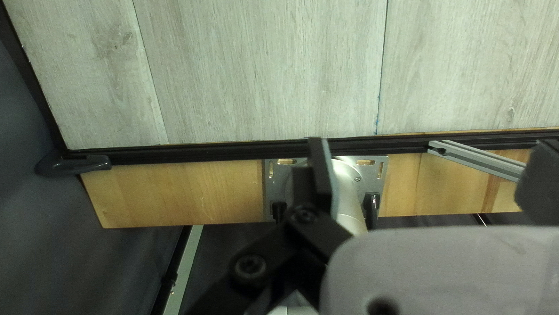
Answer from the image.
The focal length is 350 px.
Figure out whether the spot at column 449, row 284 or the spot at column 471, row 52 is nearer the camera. spot at column 449, row 284
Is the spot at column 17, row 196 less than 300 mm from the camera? Nope
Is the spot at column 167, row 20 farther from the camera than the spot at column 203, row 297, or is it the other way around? spot at column 167, row 20
